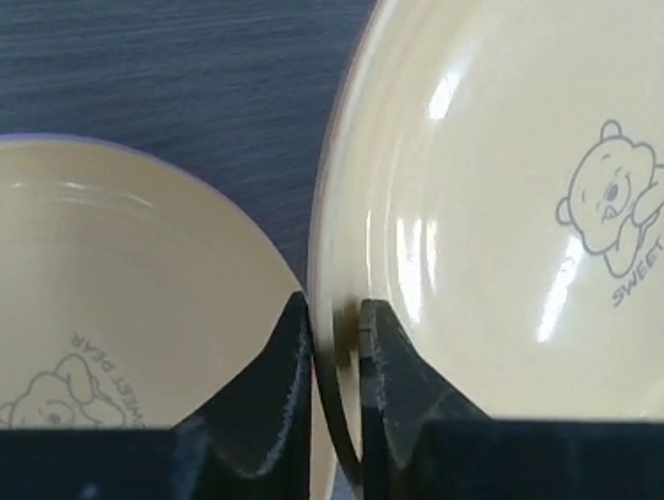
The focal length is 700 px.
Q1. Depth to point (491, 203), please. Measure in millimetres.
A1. 166 mm.

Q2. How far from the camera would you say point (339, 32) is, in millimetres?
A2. 387 mm.

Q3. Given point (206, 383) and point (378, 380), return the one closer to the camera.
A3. Point (378, 380).

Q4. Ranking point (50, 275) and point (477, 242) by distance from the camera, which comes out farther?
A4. Point (50, 275).

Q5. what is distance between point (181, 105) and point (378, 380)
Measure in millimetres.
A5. 258 mm.

